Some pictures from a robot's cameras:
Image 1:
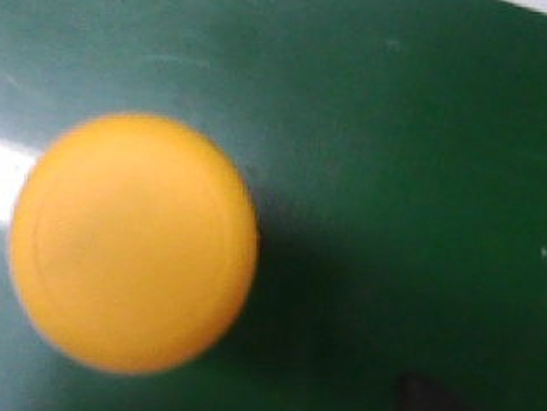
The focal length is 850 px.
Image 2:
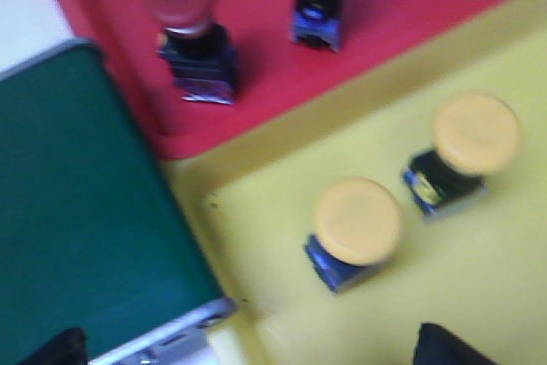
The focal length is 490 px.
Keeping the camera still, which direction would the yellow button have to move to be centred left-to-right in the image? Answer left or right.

left

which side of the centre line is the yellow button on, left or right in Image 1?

left

